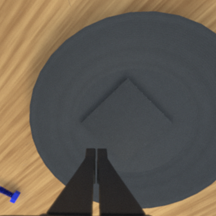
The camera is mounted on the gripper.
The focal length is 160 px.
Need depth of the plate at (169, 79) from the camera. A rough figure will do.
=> Estimated at 20 cm.
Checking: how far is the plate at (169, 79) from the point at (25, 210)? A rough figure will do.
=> Estimated: 33 cm.
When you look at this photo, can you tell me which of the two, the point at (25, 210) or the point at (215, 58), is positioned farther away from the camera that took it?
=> The point at (25, 210) is the more distant one.
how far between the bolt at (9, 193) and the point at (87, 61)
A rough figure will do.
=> Around 25 cm, point to point.
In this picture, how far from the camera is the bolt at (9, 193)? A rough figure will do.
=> Its depth is about 26 cm.
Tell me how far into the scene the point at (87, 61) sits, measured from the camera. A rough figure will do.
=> About 18 cm from the camera.
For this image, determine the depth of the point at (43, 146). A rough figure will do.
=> Estimated at 22 cm.
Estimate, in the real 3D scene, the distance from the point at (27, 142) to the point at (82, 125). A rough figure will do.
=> They're about 9 cm apart.
